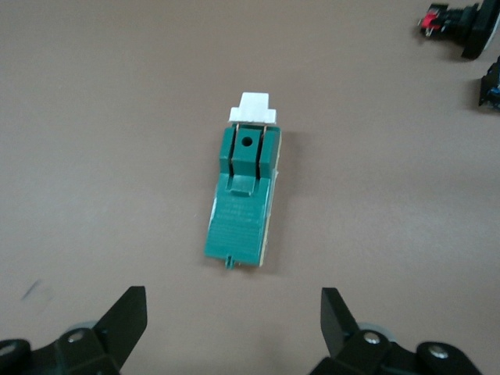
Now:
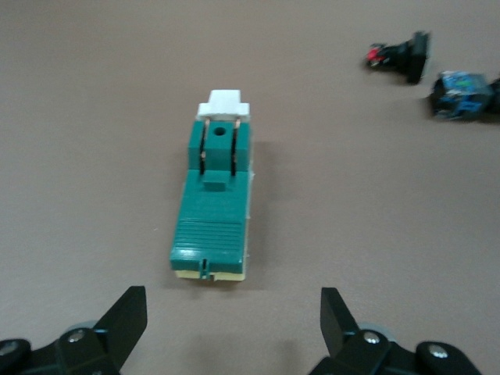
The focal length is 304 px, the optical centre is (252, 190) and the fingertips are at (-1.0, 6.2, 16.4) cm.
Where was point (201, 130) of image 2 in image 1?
[231, 135]
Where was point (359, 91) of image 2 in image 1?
[404, 68]
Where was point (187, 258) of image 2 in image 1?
[215, 254]
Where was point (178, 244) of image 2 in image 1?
[209, 242]
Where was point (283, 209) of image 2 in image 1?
[303, 204]
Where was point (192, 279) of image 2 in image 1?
[221, 261]
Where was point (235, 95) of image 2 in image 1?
[265, 99]
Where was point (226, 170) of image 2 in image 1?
[252, 176]
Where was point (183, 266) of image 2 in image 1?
[213, 257]
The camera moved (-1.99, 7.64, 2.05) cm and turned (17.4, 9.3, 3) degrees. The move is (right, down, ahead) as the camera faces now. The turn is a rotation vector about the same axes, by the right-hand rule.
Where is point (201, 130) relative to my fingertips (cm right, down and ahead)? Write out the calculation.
Same point in image 1: (231, 135)
Lens distortion: small
Without the rotation = (231, 135) rotated by (-17.4, -9.3, -3) degrees = (180, 231)
Parallax in y = 231 − 130 = 101 px
Pixels from centre = 231 − 190 = 41 px
Depth = (focal length × move down − pixels from centre × move ahead) ÷ parallax = (304 × 7.64 − 41 × 2.05) ÷ 101 = (2322.56 − 84.05) ÷ 101 = 2238.51 ÷ 101 = 22.2 cm
Right of the camera = (x − centre x) × depth ÷ focal length = (201 − 252) × 22.2 ÷ 304 = -3.7 cm
Down from the camera = (y − centre y) × depth ÷ focal length = (130 − 190) × 22.2 ÷ 304 = -4.4 cm
Offset = (right, down, depth) − fingertips = (-3.7, -4.4, 22.2) − (-1.0, 6.2, 16.4) = (-2.7, -10.6, 5.8) cm
Between the fingers? no
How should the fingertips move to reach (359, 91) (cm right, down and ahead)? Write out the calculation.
Same point in image 1: (404, 68)
Lens distortion: small
Without the rotation = (404, 68) rotated by (-17.4, -9.3, -3) degrees = (335, 165)
Parallax in y = 165 − 91 = 74 px
Pixels from centre = 165 − 190 = -25 px
Depth = (focal length × move down − pixels from centre × move ahead) ÷ parallax = (304 × 7.64 − (-25) × 2.05) ÷ 74 = (2322.56 − (-51.25)) ÷ 74 = 2373.81 ÷ 74 = 32.1 cm
Right of the camera ≈ 11.4 cm
Down from the camera ≈ -10.6 cm
Offset = (right, down, depth) − fingertips = (11.4, -10.6, 32.1) − (-1.0, 6.2, 16.4) = (12.4, -16.8, 15.7) cm
Between the fingers? no
